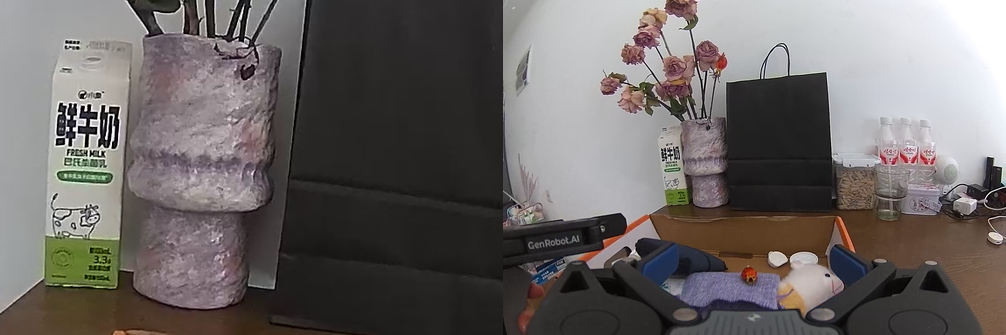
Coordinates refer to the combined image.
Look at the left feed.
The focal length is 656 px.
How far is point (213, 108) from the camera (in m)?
0.54
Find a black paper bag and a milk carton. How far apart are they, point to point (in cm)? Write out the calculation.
Black paper bag: at (433, 168), depth: about 54.3 cm
Milk carton: at (87, 168), depth: about 58.9 cm
Gap across the image: about 30.7 cm
Depth gap = 58.9 - 54.3 = 4.6 cm
Distance = sqrt(gap across the image^2 + depth gap^2) = sqrt(30.7^2 + 4.6^2) = 31.0 cm
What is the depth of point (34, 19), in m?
0.66
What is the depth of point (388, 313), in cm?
56.8
